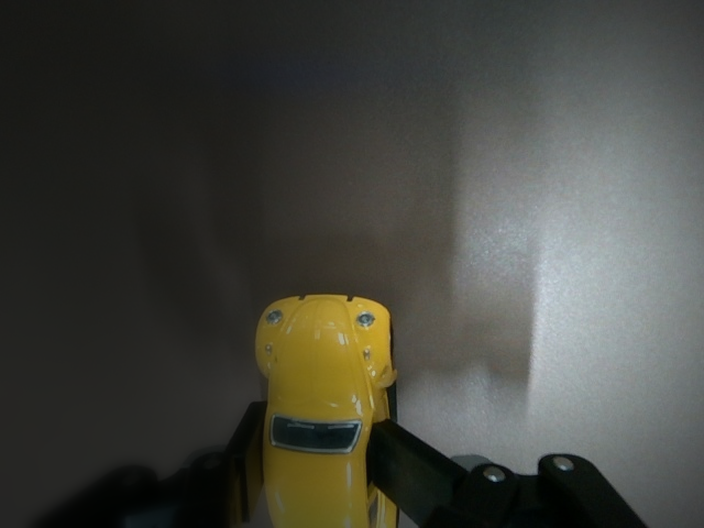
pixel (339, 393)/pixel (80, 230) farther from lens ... pixel (80, 230)
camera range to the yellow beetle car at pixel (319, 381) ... 13.0 cm
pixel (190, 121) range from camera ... 14.4 cm
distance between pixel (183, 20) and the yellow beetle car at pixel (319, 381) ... 12.4 cm
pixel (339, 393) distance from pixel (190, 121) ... 10.3 cm
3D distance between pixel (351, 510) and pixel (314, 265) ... 7.8 cm
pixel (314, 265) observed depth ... 14.9 cm
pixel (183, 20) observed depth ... 13.7 cm
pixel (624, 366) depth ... 14.0 cm
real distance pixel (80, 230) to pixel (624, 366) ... 20.1 cm
